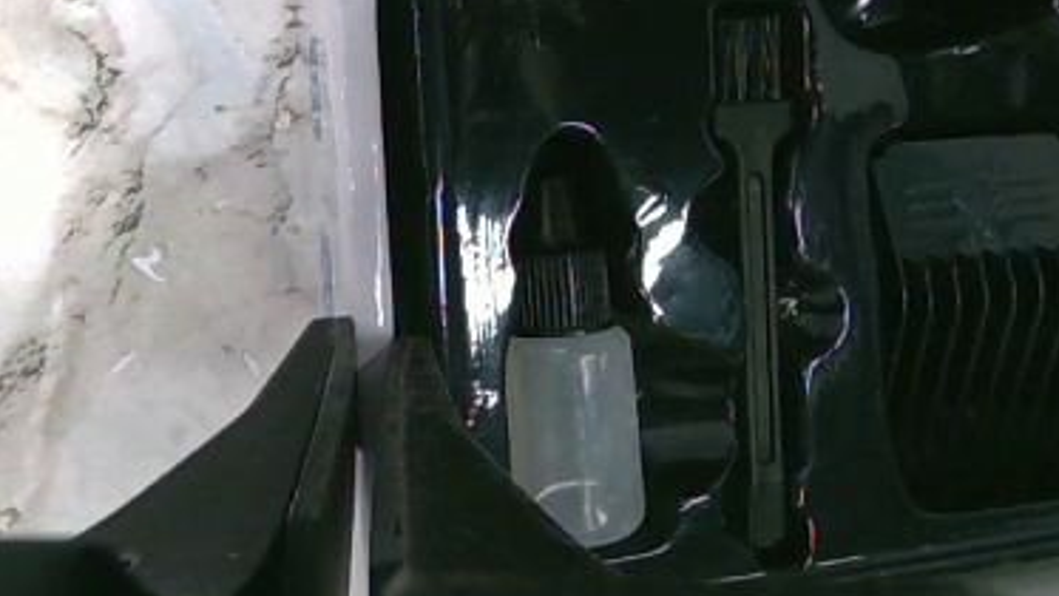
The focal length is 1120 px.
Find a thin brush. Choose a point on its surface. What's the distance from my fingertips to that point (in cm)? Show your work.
Where the fingertips would meet: at (362, 367), depth ≈ 14.9 cm
Thin brush: at (759, 72), depth ≈ 16.5 cm
Ahead = object depth - fingertip depth = 16.5 - 14.9 = 1.6 cm
Right of the fingertips ≈ 5.8 cm
Down from the fingertips ≈ -4.2 cm
Total distance = sqrt(ahead^2 + right^2 + down^2) = sqrt(1.6^2 + 5.8^2 + (-4.2)^2) = 7.3 cm
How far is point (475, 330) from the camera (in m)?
0.160
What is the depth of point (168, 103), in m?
0.197
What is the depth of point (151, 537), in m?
0.079
